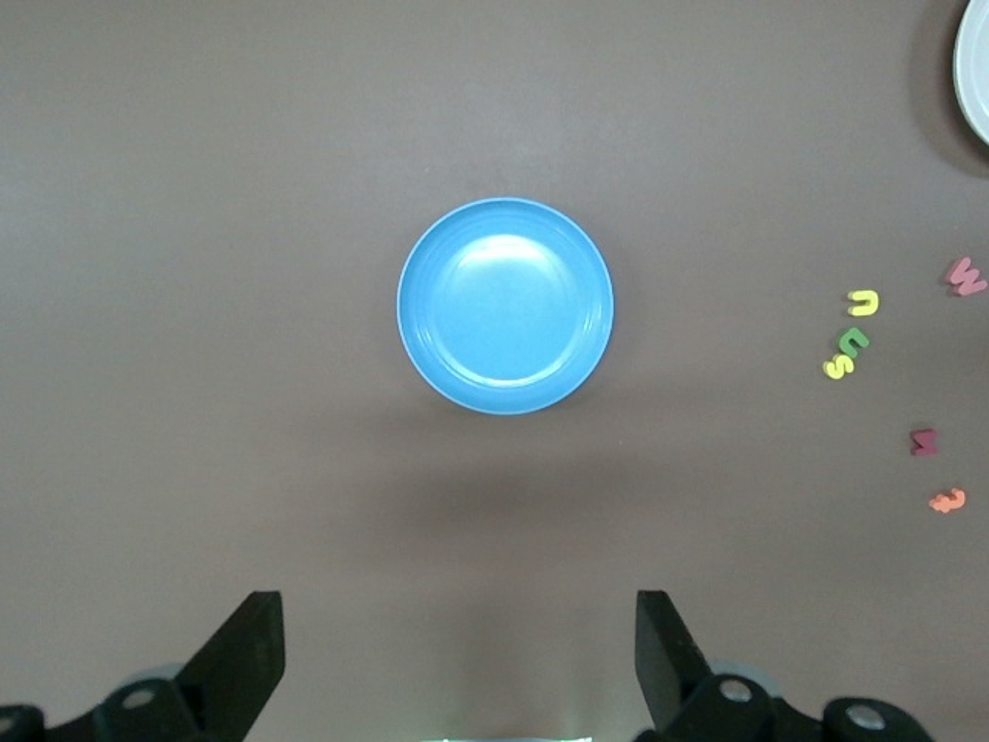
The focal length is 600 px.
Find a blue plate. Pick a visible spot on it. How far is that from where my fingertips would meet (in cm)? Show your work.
Where the fingertips would meet: at (461, 604), depth ≈ 16.4 cm
Blue plate: at (506, 306), depth ≈ 56.5 cm
Ahead = object depth - fingertip depth = 56.5 - 16.4 = 40.1 cm
Right of the fingertips ≈ 1.7 cm
Down from the fingertips ≈ -12.9 cm
Total distance = sqrt(ahead^2 + right^2 + down^2) = sqrt(40.1^2 + 1.7^2 + (-12.9)^2) = 42.2 cm
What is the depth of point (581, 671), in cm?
64.3
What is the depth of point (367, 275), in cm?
56.8
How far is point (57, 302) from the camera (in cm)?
57.9
